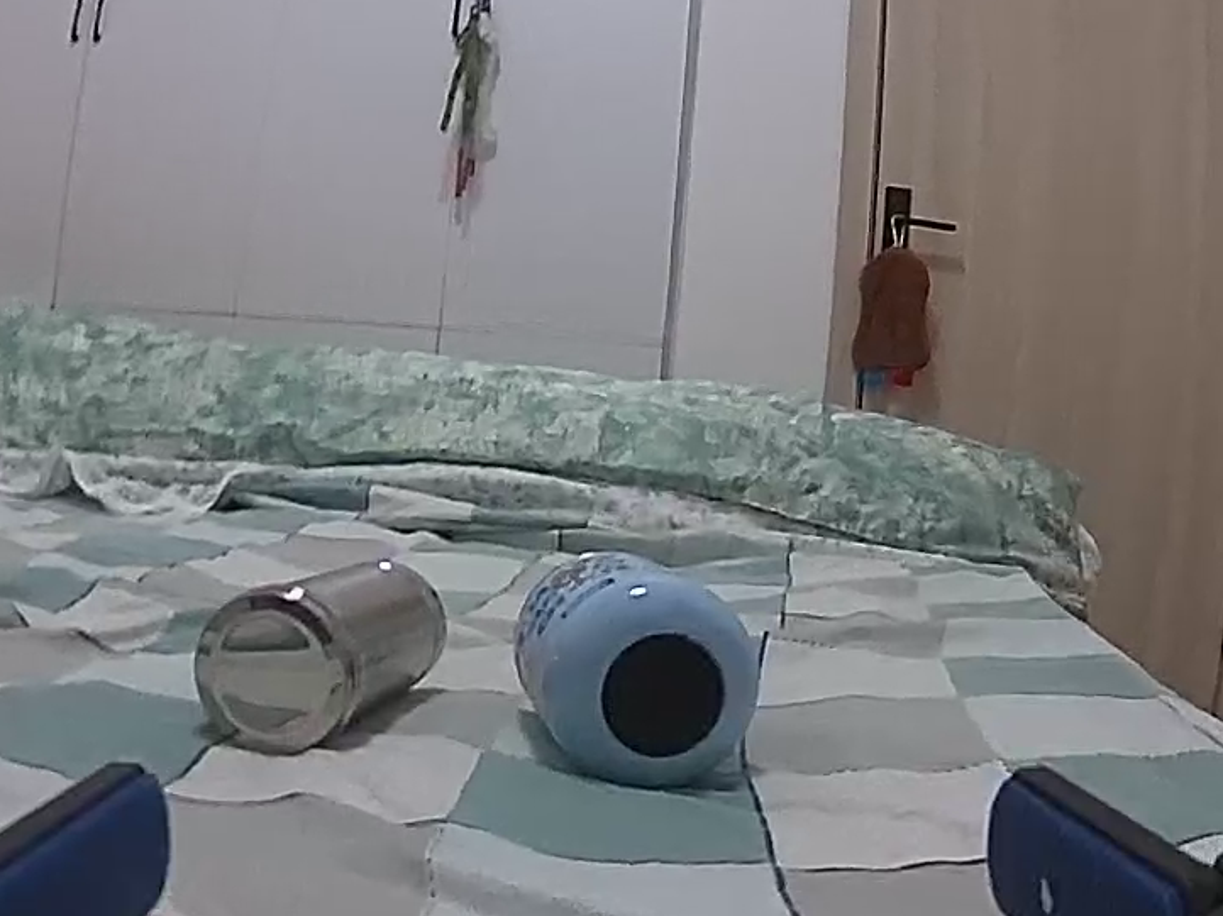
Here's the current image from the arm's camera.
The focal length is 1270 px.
Turn the picture a quarter turn clockwise: would the steel cup at (319,656) be below or above the blue cup at (641,673)?
above
If you removed whichever of the steel cup at (319,656) or the blue cup at (641,673) is further left in the image, which would remain?
the blue cup
